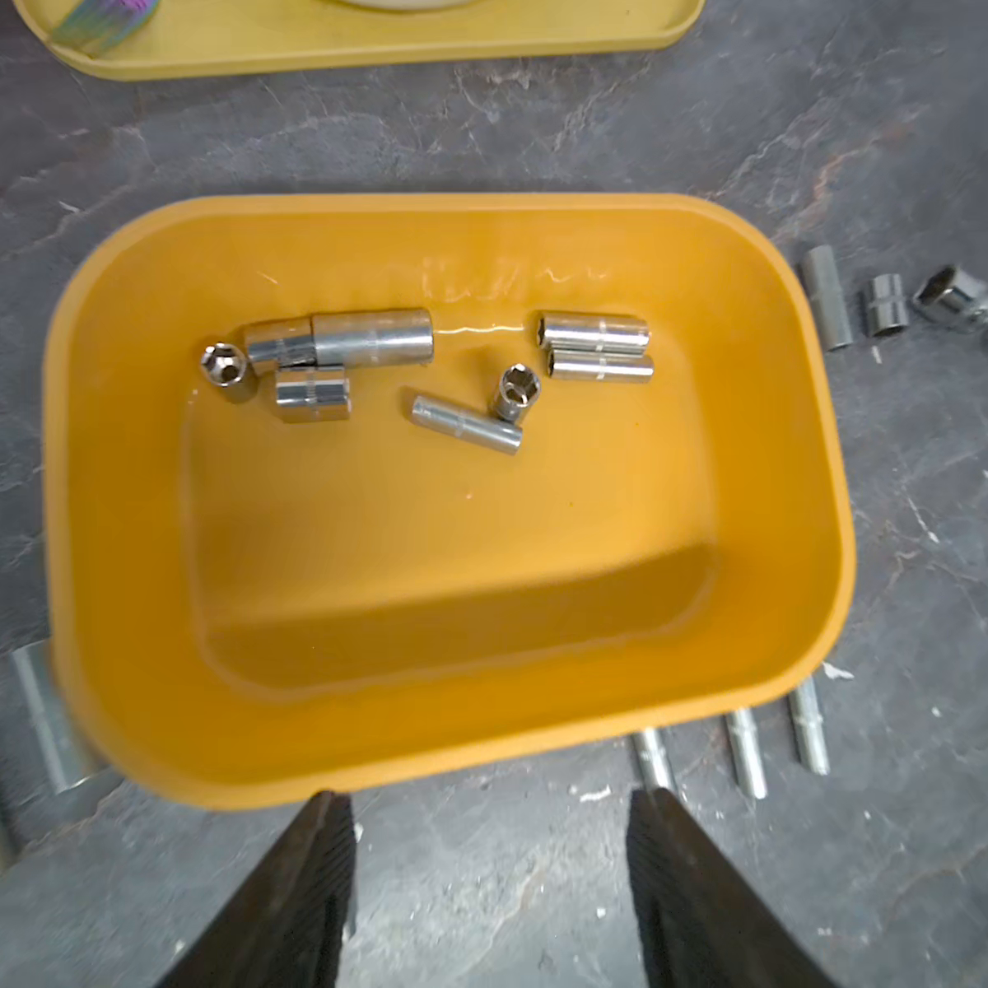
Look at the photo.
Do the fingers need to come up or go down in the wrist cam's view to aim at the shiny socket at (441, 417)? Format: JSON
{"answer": "up"}
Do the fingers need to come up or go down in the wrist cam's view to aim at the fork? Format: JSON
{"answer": "up"}
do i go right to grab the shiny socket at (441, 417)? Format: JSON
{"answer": false}
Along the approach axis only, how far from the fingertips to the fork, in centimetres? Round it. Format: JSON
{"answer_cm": 22}
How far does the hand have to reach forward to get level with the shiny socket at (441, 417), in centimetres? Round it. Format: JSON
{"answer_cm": 15}
